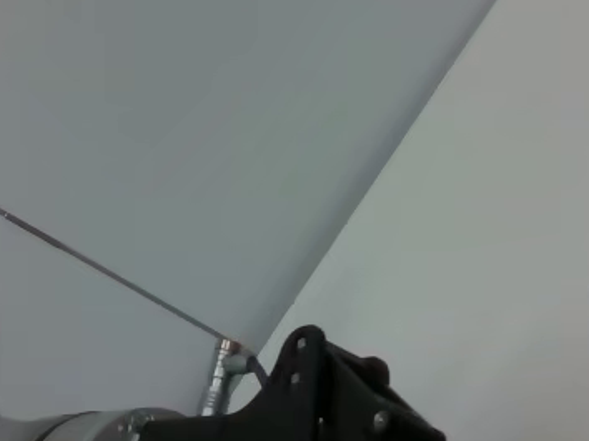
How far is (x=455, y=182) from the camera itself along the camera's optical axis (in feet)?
2.205

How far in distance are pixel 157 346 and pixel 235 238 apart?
0.330 feet

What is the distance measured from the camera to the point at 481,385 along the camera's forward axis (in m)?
0.548

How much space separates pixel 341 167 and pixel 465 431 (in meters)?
0.294

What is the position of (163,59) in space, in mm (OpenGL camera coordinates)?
(-93, 116, -713)

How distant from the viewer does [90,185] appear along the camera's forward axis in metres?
0.715

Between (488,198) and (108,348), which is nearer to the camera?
(488,198)

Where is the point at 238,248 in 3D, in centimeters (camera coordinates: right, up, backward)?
(-4.3, -2.2, -77.0)

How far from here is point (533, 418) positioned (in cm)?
50.7

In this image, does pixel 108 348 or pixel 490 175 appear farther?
pixel 108 348

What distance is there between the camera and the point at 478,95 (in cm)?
71.2

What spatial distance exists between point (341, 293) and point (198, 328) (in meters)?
0.130

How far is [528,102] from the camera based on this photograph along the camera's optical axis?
65.8 centimetres

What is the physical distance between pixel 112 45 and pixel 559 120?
30.5 centimetres

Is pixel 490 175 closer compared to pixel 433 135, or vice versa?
pixel 490 175

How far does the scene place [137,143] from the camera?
72.0 cm

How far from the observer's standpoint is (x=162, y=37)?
0.708m

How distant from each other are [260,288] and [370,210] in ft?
0.367

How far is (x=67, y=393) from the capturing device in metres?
0.743

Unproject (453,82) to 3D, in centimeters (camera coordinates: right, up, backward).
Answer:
(11.9, 10.3, -75.5)

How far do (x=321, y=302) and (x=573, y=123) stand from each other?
0.219m
